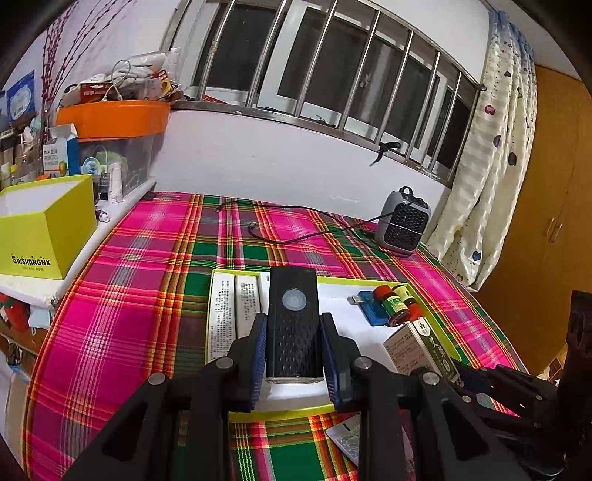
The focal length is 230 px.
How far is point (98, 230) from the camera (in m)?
0.278
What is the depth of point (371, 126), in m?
0.666
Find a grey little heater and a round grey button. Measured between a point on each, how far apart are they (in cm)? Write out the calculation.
Grey little heater: pixel (399, 232), depth ≈ 46.5 cm
Round grey button: pixel (292, 299), depth ≈ 12.0 cm
Difference across the image ≈ 25.2 cm
Depth difference = 46.5 - 12.0 = 34.5 cm
Distance = sqrt(difference across the image^2 + depth difference^2) = sqrt(25.2^2 + 34.5^2) = 42.7 cm
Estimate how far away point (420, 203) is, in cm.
44.1
